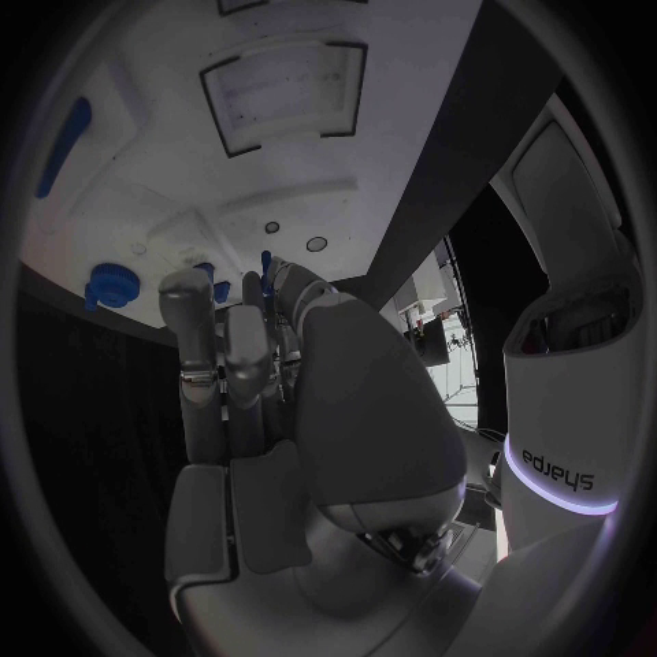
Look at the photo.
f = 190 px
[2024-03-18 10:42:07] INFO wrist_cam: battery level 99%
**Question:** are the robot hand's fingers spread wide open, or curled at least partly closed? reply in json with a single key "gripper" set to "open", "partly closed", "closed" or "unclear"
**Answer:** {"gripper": "partly closed"}

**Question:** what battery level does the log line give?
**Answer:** the log gives a battery level of 99%.

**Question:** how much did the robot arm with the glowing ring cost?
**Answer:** can't tell from the photo

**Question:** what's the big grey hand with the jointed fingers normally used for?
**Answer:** grasping and handling objects

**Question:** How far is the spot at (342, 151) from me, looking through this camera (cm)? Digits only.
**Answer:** 10.0

